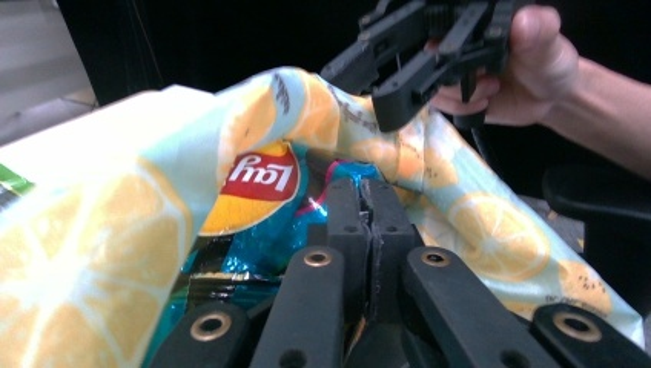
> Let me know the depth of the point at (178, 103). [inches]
20.5 in
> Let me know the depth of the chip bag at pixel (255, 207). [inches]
5.3 in
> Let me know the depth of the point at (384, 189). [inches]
4.3 in
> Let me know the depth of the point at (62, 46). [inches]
58.3 in
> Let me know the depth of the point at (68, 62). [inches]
59.9 in
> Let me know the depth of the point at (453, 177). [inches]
6.4 in
